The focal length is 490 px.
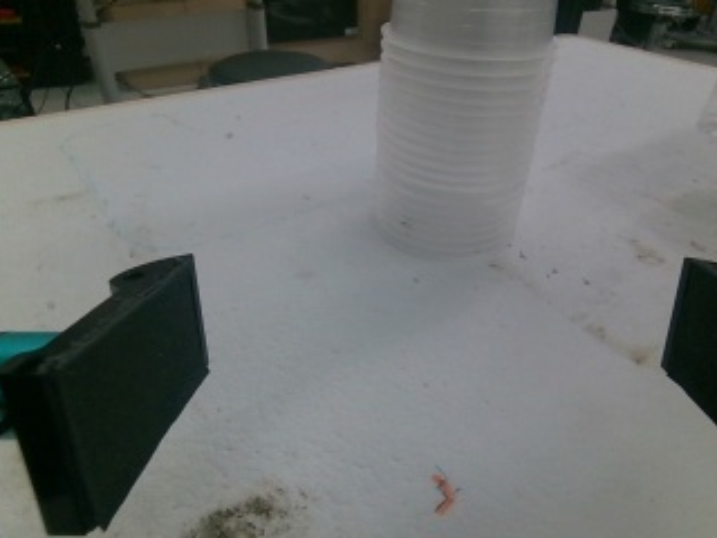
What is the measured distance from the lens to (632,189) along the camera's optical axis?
0.909 ft

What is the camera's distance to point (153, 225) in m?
0.241

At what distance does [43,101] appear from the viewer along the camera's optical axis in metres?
1.786

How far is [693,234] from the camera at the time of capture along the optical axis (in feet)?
0.784

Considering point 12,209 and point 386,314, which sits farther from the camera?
point 12,209

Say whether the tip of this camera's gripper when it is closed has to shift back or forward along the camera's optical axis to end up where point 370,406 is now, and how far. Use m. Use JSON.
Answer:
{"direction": "forward", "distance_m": 0.043}

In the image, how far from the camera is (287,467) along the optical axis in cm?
14.0

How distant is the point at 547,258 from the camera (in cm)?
22.0

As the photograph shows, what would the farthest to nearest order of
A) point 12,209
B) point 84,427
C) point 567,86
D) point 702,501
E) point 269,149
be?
point 567,86, point 269,149, point 12,209, point 702,501, point 84,427

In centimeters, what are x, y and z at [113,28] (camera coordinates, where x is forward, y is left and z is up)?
(158.6, 77.5, 76.4)

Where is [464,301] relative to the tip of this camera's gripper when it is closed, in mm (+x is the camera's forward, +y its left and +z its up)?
(85, -27, -6)

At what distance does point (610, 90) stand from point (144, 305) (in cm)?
48.0

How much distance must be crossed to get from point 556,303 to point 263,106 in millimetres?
274

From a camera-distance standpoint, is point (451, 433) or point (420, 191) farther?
point (420, 191)

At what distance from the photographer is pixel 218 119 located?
35.1cm

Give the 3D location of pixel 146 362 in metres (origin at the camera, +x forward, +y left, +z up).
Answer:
(0.075, 0.032, -0.014)

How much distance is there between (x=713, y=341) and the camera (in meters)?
0.082

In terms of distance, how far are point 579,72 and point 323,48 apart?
7.613 feet

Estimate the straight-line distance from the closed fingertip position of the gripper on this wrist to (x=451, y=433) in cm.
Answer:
5.7

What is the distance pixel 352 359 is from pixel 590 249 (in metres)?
0.133

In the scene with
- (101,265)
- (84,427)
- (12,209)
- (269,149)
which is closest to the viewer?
(84,427)

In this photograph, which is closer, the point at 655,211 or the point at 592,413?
the point at 592,413

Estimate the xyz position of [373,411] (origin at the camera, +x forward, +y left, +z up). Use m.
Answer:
(0.154, -0.005, -0.045)

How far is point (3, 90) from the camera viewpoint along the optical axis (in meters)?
1.324

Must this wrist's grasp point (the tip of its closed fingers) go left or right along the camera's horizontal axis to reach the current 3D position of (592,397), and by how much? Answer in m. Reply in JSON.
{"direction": "right", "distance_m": 0.062}

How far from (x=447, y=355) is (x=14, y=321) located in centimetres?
16.0

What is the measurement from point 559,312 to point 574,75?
379 mm
